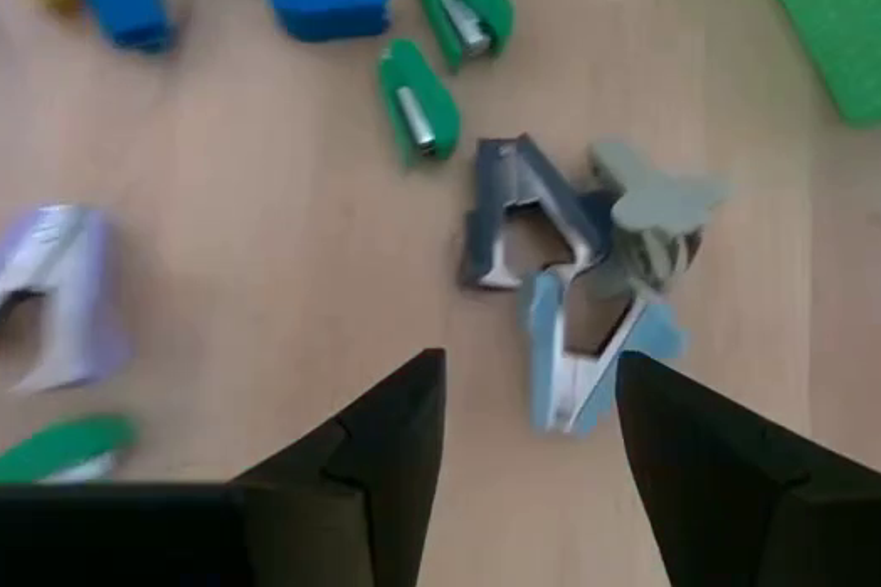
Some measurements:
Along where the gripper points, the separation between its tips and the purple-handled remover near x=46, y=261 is 5.2 cm.
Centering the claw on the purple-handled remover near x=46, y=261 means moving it 13.8 cm to the left and 0.8 cm up.
